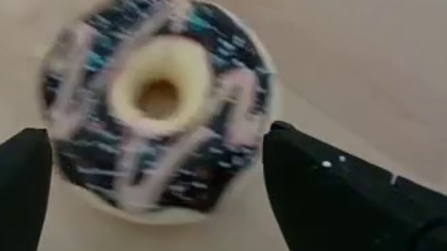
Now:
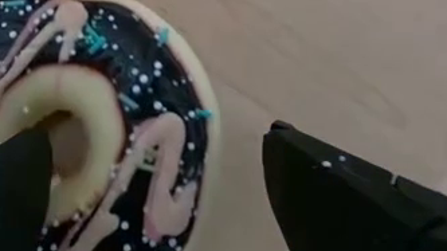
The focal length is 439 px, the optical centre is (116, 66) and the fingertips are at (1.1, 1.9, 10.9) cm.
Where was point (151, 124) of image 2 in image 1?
[234, 72]
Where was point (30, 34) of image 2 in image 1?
[152, 15]
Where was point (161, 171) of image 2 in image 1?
[240, 102]
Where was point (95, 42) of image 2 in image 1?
[196, 23]
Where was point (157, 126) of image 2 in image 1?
[238, 74]
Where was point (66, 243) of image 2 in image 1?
[172, 146]
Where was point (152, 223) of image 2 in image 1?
[232, 135]
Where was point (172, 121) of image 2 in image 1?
[247, 72]
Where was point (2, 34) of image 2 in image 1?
[135, 13]
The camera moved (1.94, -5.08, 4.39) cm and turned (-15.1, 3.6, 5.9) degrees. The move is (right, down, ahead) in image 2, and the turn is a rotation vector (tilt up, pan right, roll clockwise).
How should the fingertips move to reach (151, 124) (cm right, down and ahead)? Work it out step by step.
In image 1: (234, 72)
Lens distortion: small
Corrected for the turn = (234, 72) rotated by (15.1, -3.6, -5.9) degrees = (202, -56)
Disparity in y = -56 - 124 = -180 px
Pixels from centre = -56 - 66 = -122 px
Depth = (focal length * move down - pixels from centre * move ahead) / disparity = (439 * (-5.08) - (-122) * 4.39) / (-180) = (-2230.12 - (-535.58)) / (-180) = -1694.54 / (-180) = 9.4 cm
Right of the camera = (x - centre x) * depth / focal length = (151 - 116) * 9.4 / 439 = 0.7 cm
Down from the camera = (y - centre y) * depth / focal length = (124 - 66) * 9.4 / 439 = 1.2 cm
From the fingertips = (right, down, depth) - fingertips = (0.7, 1.2, 9.4) - (1.1, 1.9, 10.9) = (-0.4, -0.7, -1.5) cm
Would the fingertips close on that exact spot? maybe
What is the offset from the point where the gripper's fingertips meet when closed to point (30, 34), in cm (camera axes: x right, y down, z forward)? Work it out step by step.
In image 1: (152, 15)
Lens distortion: small
Corrected for the turn = (152, 15) rotated by (15.1, -3.6, -5.9) degrees = (114, -111)
Disparity in y = -111 - 34 = -145 px
Pixels from centre = -111 - 66 = -177 px
Depth = (focal length * move down - pixels from centre * move ahead) / disparity = (439 * (-5.08) - (-177) * 4.39) / (-145) = (-2230.12 - (-777.03)) / (-145) = -1453.09 / (-145) = 10.0 cm
Right of the camera = (x - centre x) * depth / focal length = (30 - 116) * 10.0 / 439 = -2.0 cm
Down from the camera = (y - centre y) * depth / focal length = (34 - 66) * 10.0 / 439 = -0.7 cm
From the fingertips = (right, down, depth) - fingertips = (-2.0, -0.7, 10.0) - (1.1, 1.9, 10.9) = (-3.1, -2.6, -0.9) cm
Would the fingertips close on that exact spot? no
